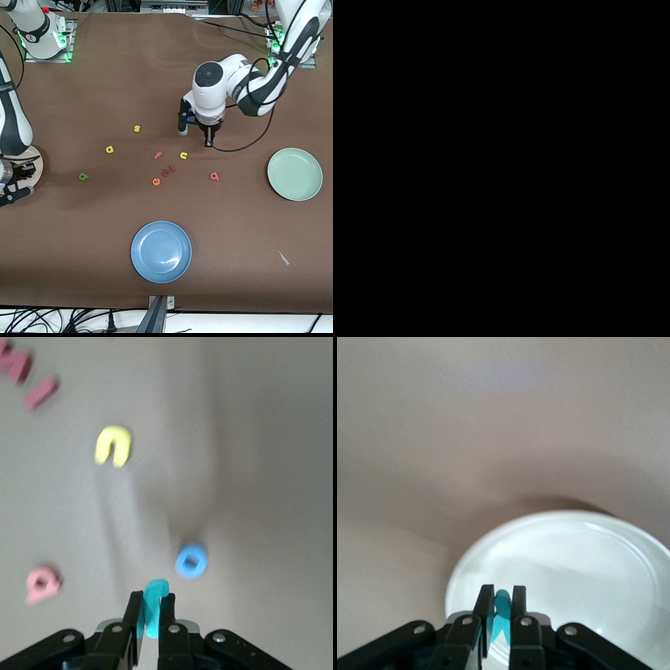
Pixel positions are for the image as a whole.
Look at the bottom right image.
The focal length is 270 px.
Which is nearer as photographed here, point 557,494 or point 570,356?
point 570,356

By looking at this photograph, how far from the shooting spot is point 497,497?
0.693ft

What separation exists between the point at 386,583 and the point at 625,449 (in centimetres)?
23.5

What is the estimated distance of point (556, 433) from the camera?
190 millimetres

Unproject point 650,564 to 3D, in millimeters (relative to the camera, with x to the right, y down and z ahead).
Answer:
(114, 48, 198)

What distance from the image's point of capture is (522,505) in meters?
0.21

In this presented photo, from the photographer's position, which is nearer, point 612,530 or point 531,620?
point 531,620

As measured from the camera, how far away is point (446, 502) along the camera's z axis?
21.9cm

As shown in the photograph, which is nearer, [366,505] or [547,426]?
[547,426]

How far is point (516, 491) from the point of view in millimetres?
207

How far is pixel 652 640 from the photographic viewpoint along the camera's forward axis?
0.727ft

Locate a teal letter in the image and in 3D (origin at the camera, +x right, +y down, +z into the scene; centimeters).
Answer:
(501,615), at (-0.1, 6.2, 14.7)

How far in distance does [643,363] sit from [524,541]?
14.8 centimetres

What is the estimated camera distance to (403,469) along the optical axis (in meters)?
0.21

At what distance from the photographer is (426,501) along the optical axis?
0.724ft

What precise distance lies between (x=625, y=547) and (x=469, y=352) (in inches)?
7.04

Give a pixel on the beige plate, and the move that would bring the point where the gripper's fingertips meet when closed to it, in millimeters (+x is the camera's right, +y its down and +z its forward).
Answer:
[604, 566], offset (81, -9, 48)

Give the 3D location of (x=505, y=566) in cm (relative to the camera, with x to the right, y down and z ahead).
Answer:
(0.2, 5.2, 22.2)

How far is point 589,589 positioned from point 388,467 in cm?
19.1
